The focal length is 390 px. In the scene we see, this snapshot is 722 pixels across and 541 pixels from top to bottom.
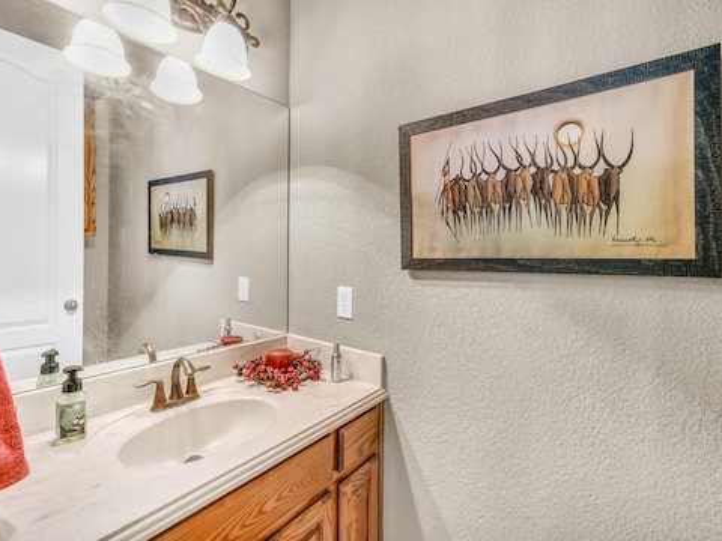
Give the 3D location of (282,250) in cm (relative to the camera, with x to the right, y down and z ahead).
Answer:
(-33, -8, 165)

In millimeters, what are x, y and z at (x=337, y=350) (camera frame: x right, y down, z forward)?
(-85, 290, 1424)

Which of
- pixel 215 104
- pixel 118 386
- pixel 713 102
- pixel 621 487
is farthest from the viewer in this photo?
pixel 215 104

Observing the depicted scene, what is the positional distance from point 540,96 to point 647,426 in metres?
0.85

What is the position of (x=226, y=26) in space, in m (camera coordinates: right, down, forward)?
(-0.45, -0.81, 1.31)

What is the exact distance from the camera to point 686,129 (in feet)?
2.75

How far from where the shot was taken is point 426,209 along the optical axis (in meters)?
1.24

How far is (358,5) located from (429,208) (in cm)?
81

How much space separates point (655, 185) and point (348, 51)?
1.10m

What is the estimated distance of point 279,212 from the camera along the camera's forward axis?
1.64 meters

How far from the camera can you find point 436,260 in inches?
48.0

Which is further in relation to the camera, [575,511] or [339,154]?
[339,154]

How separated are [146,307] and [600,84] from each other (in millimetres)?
1419

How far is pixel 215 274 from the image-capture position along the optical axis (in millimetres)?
1471

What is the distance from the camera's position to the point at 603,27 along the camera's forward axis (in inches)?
37.7

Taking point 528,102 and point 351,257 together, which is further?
point 351,257

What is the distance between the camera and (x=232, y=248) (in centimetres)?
153

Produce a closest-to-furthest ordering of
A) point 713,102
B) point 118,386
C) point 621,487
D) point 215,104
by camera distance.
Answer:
point 713,102, point 621,487, point 118,386, point 215,104

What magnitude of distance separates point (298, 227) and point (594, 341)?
3.64 ft

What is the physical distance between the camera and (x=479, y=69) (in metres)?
1.15

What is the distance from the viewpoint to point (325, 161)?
4.99 feet

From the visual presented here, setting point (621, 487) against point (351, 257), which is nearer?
point (621, 487)

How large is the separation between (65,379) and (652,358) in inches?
57.1
